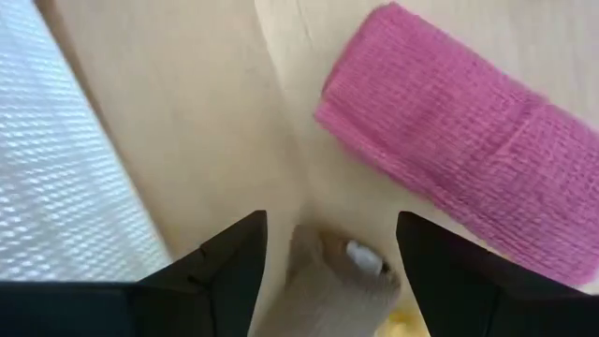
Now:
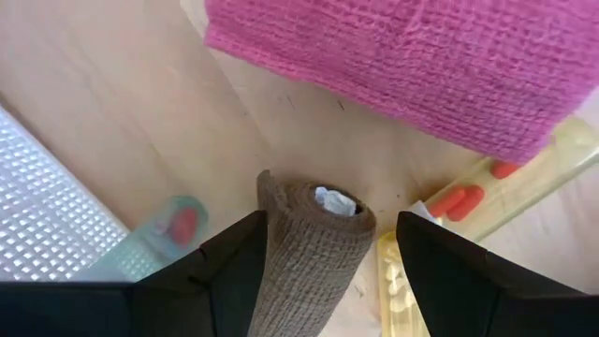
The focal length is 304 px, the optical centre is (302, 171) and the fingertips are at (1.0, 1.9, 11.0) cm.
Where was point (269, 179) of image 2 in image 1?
[309, 232]
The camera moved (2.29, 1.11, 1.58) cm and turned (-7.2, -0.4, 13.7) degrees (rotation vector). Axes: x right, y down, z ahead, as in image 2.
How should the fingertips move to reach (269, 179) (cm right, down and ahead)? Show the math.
Same point in image 1: (309, 232)
Lens distortion: small
Corrected for the turn = (309, 232) rotated by (7.2, 0.4, -13.7) degrees = (320, 190)
Parallax in x = 320 - 269 = 51 px
Pixels from centre = 320 - 302 = 18 px
Depth = (focal length * move right - pixels from centre * move ahead) / parallax = (304 * 2.29 - 18 * 1.58) / 51 = (696.16 - 28.44) / 51 = 667.72 / 51 = 13.1 cm
Right of the camera = (x - centre x) * depth / focal length = (269 - 302) * 13.1 / 304 = -1.4 cm
Down from the camera = (y - centre y) * depth / focal length = (179 - 171) * 13.1 / 304 = 0.3 cm
From the fingertips = (right, down, depth) - fingertips = (-1.4, 0.3, 13.1) - (1.0, 1.9, 11.0) = (-2.4, -1.6, 2.1) cm
Between the fingers? no
